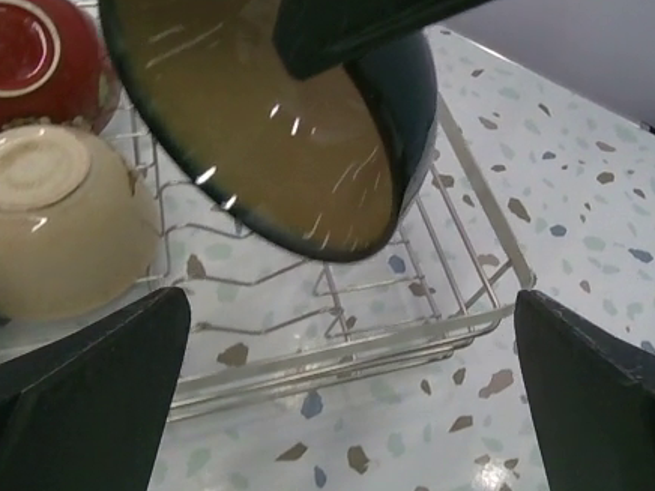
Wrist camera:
**Question:** Imagine wiping the image blank with a sideways stroke beginning at the left border. Does the dark red bowl at 11,54 vanish ahead of the centre point? Format: JSON
**Answer:** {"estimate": "yes"}

**Question:** Would the dark red bowl at 11,54 have to move leftward in the picture to reach its centre? Format: JSON
**Answer:** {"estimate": "no"}

